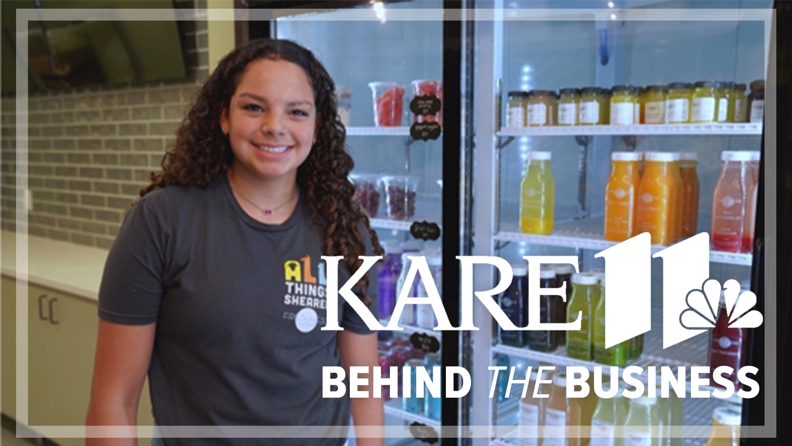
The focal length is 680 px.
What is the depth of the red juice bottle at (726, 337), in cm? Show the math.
Opposite edges: (722, 293), (716, 387)
Real size ≈ 26.2 cm
Size in the image = √((722 − 716)² + (387 − 293)²) = 94 px
Distance from the camera = focal length × real size ÷ size in the image = 680 × 26.2 ÷ 94 = 189.5 cm
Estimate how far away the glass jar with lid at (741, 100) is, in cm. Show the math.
Opposite edges: (740, 83), (740, 122)
Real size ≈ 11.0 cm
Size in the image = 122 − 83 = 39 px
Distance from the camera = focal length × real size ÷ size in the image = 680 × 11.0 ÷ 39 = 191.8 cm
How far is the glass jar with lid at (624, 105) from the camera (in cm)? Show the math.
Opposite edges: (622, 85), (622, 125)
Real size ≈ 12.0 cm
Size in the image = 125 − 85 = 40 px
Distance from the camera = focal length × real size ÷ size in the image = 680 × 12.0 ÷ 40 = 204.0 cm
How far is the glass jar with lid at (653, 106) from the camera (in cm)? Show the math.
Opposite edges: (653, 85), (652, 124)
Real size ≈ 11.6 cm
Size in the image = √((653 − 652)² + (124 − 85)²) = 39 px
Distance from the camera = focal length × real size ÷ size in the image = 680 × 11.6 ÷ 39 = 202.3 cm
